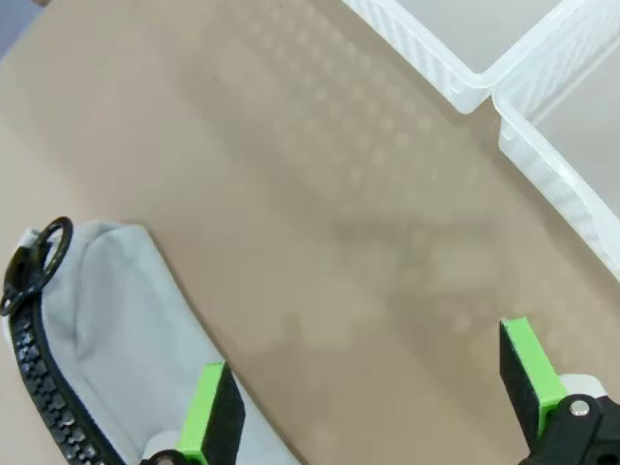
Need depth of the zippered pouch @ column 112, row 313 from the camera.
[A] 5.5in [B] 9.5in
[B]
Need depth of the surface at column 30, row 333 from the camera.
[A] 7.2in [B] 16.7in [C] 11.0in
[A]
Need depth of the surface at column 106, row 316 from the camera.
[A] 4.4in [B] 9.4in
[B]
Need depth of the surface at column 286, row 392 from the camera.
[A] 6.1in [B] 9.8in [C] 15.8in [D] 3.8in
[B]
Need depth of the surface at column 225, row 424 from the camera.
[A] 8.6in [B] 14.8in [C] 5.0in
[C]
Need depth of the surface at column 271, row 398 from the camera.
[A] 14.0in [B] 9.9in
[B]
